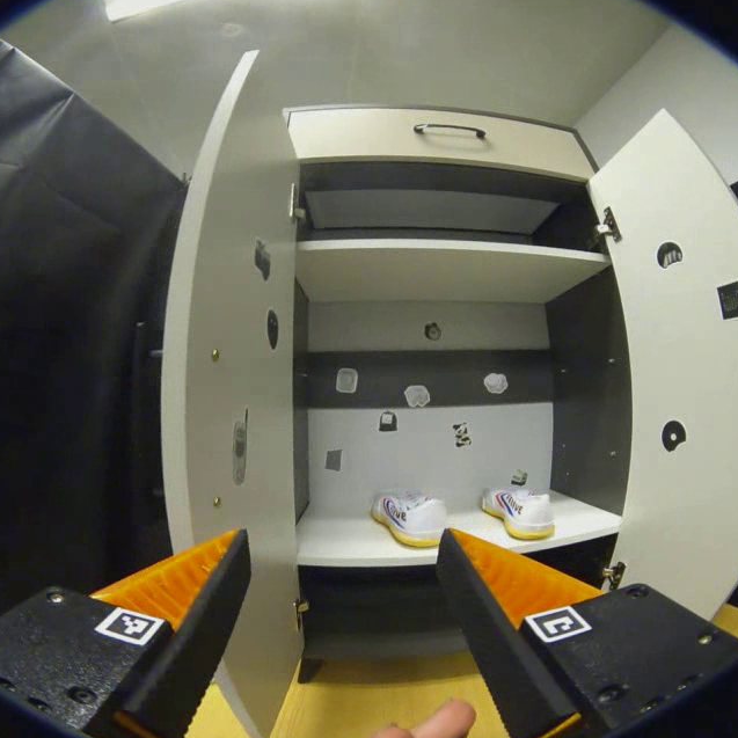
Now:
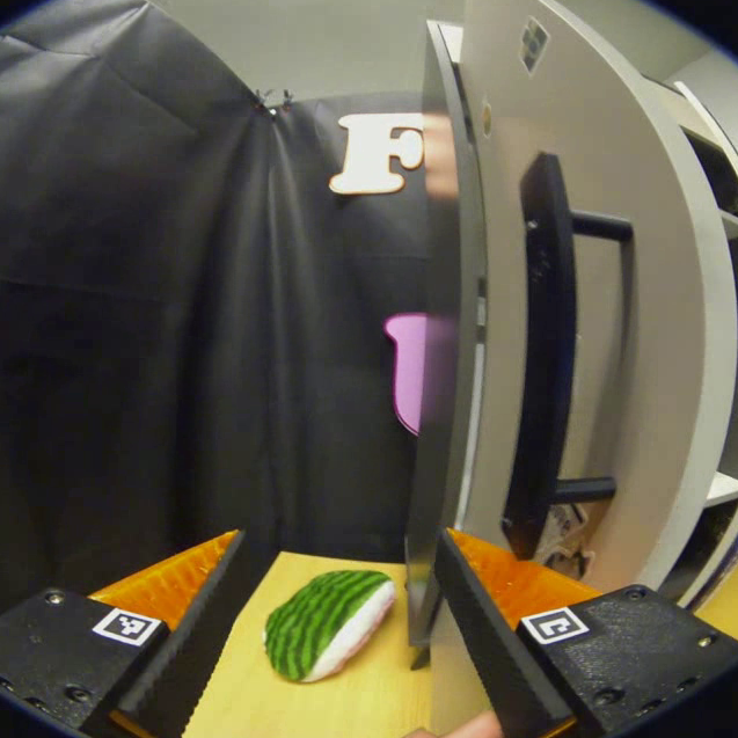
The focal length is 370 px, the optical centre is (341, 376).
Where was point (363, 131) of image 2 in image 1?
hidden
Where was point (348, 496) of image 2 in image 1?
hidden
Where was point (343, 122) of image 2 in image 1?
hidden
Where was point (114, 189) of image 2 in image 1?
[48, 292]
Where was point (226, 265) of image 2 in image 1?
[152, 345]
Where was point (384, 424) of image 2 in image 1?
hidden
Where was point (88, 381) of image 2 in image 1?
[35, 441]
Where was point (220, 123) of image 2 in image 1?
[143, 217]
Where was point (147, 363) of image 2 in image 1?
[82, 429]
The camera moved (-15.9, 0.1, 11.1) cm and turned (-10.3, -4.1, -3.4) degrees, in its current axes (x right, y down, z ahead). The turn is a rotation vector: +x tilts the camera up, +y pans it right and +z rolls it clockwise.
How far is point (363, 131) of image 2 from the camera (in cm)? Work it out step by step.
Match in image 1: hidden, so can't triangulate
Depth by eye: about 76.5 cm
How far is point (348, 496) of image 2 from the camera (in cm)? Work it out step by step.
Match in image 1: hidden, so can't triangulate
Depth by eye: about 86.9 cm
